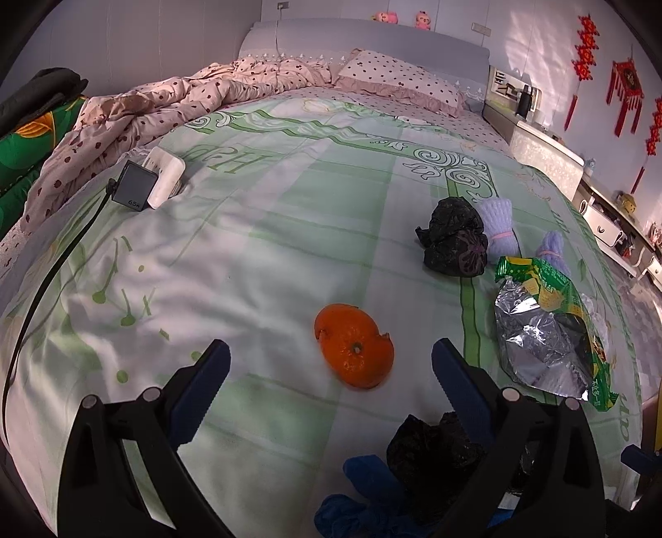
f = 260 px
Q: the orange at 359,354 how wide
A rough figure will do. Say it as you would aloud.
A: Four centimetres
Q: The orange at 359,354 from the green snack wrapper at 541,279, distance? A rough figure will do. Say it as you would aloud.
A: Sixteen centimetres
